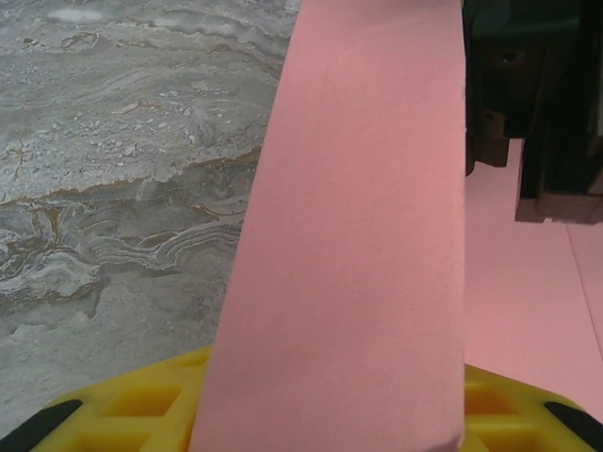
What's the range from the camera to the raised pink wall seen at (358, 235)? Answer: Around 6.1 centimetres.
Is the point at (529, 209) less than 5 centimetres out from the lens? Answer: no
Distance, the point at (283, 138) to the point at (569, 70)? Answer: Just about 6.7 centimetres.
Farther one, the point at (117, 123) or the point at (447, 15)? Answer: The point at (117, 123) sits farther back.
